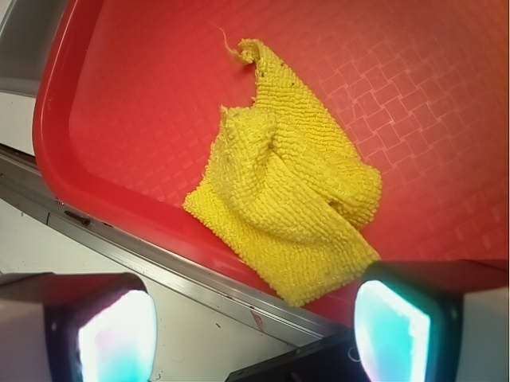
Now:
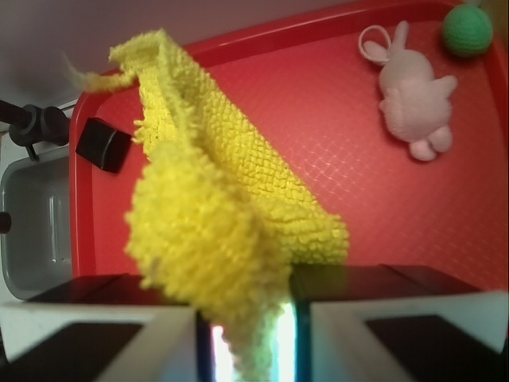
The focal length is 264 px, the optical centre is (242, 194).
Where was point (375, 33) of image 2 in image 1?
out of view
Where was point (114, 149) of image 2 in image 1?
out of view
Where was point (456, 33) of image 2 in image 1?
out of view
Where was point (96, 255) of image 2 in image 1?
[97, 36]
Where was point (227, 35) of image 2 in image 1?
out of view
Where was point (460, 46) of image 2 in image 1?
out of view
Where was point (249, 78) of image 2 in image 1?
out of view
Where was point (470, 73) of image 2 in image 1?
out of view
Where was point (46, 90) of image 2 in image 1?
out of view
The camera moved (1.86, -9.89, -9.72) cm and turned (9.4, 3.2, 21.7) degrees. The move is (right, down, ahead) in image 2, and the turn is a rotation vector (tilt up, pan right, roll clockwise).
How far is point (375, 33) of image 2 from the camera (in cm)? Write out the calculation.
Same point in image 1: out of view, so can't triangulate
Estimated depth ≈ 20.1 cm
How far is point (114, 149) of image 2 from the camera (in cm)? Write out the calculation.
Same point in image 1: out of view, so can't triangulate
Estimated depth ≈ 26.0 cm
